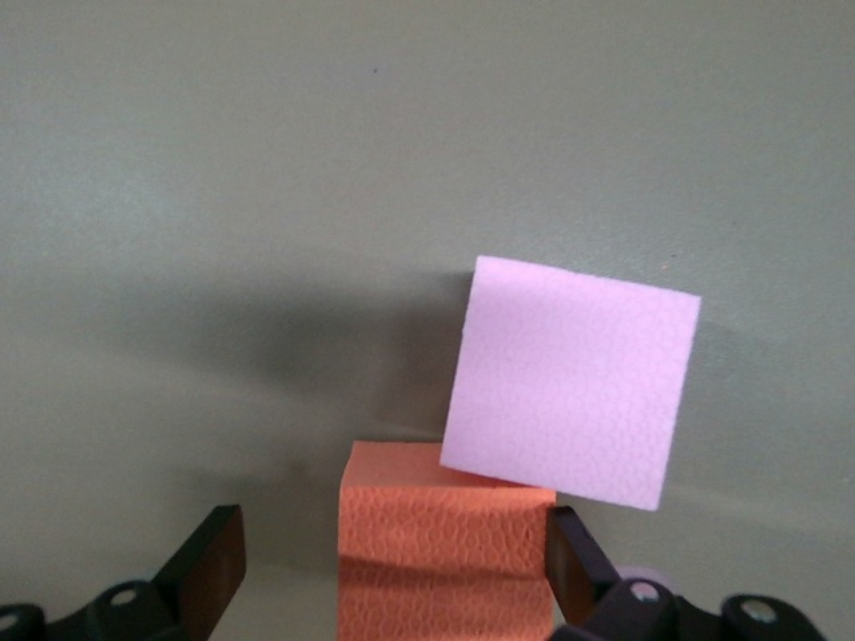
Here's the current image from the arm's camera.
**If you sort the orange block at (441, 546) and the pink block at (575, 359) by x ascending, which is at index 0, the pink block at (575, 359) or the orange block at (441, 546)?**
The orange block.

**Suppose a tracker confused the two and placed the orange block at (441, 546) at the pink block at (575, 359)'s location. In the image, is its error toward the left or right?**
Right.

